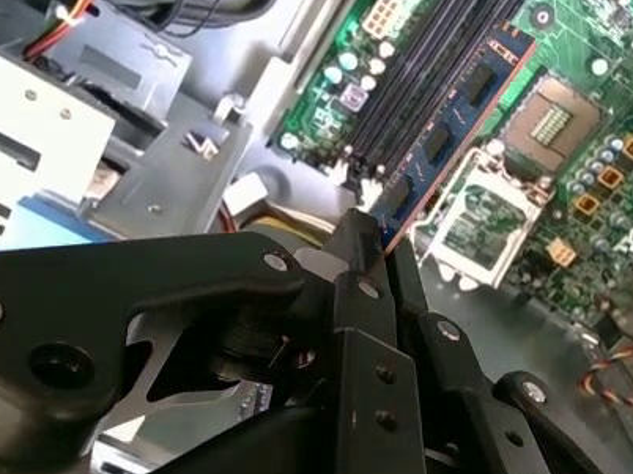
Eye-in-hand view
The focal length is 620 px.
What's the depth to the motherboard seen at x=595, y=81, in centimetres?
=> 31.3 centimetres
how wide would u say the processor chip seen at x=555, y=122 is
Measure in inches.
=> 1.5 inches
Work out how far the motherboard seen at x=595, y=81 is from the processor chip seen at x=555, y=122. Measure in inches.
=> 1.1 inches
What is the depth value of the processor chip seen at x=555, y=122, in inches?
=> 12.7 inches
